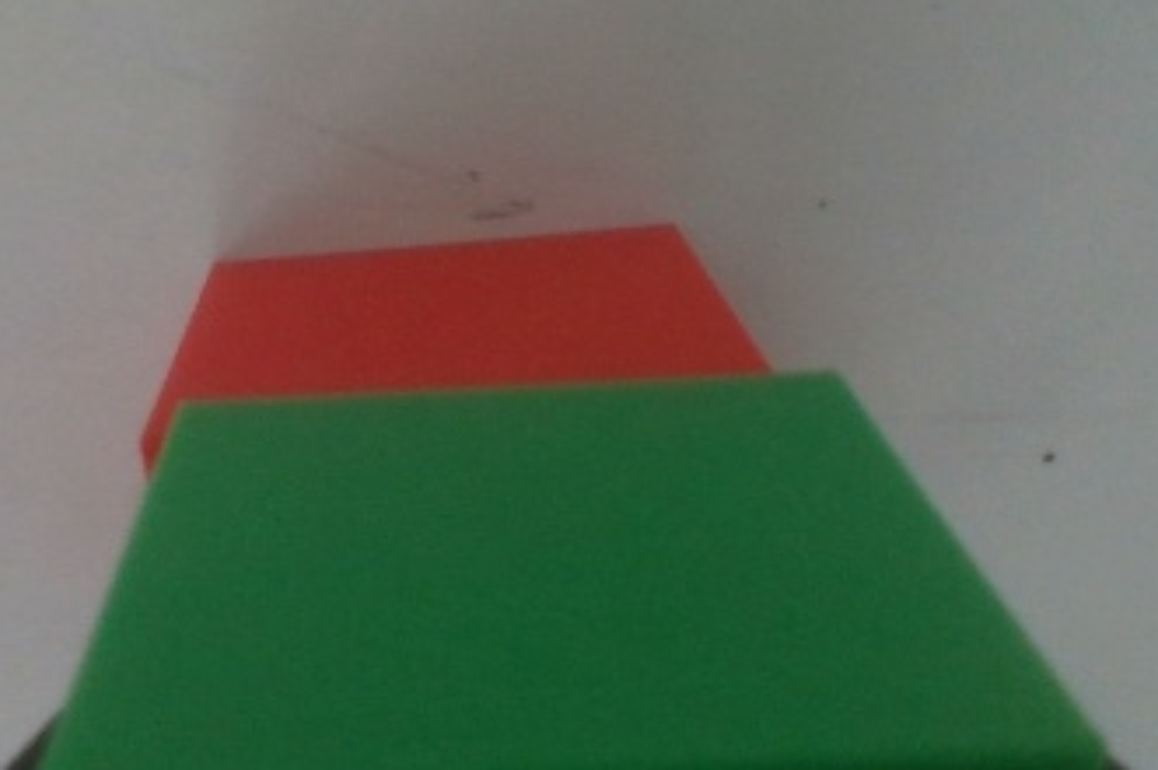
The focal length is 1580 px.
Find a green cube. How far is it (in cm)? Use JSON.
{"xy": [575, 715], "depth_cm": 8.2}
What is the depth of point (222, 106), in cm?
16.1
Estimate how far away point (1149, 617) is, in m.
0.186
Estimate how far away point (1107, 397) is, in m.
0.178
